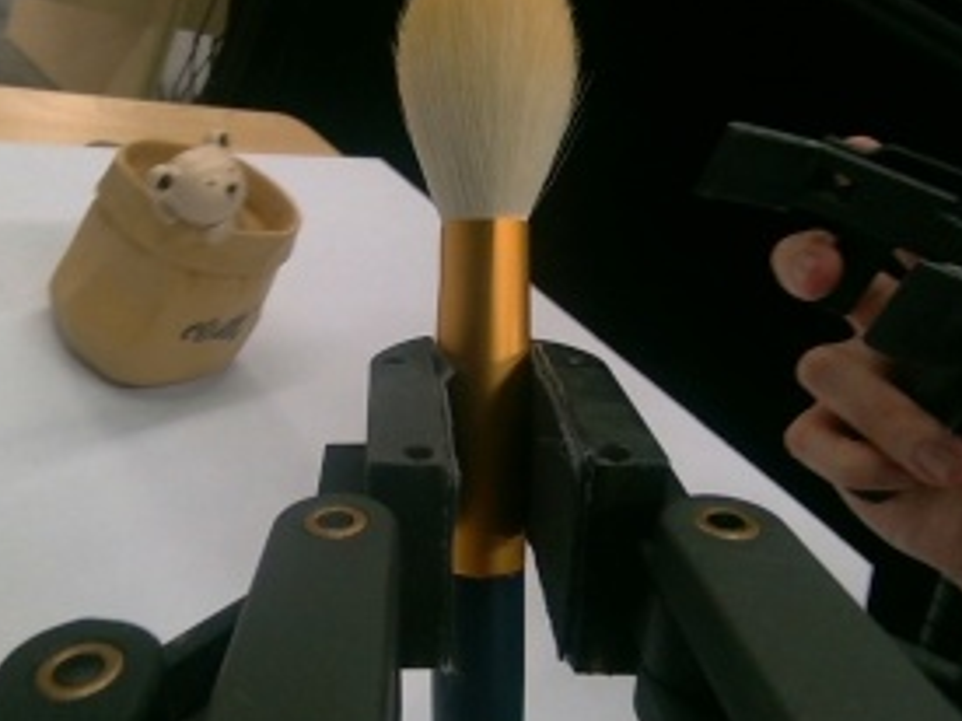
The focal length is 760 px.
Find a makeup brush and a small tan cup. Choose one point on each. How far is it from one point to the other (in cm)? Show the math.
Makeup brush: pixel (487, 85), depth ≈ 8.5 cm
Small tan cup: pixel (173, 267), depth ≈ 27.5 cm
Gap across the image ≈ 9.4 cm
Depth gap = 27.5 - 8.5 = 19.0 cm
Total distance = sqrt(gap across the image^2 + depth gap^2) = sqrt(9.4^2 + 19.0^2) = 21.2 cm
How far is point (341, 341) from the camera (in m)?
0.41
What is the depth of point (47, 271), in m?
0.33
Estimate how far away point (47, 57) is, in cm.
210.1
